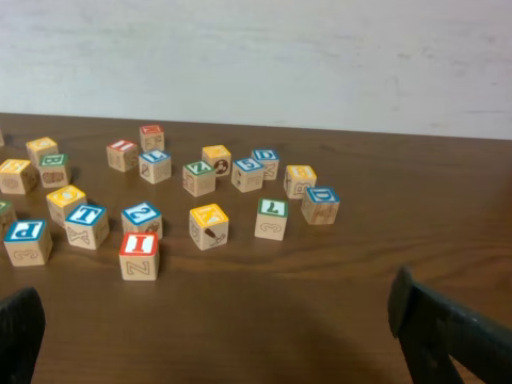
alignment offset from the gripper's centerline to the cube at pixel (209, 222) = 0.4 cm left / 9.3 cm down
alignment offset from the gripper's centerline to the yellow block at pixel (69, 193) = 14.9 cm left / 8.0 cm down
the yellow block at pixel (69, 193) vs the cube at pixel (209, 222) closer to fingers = cube
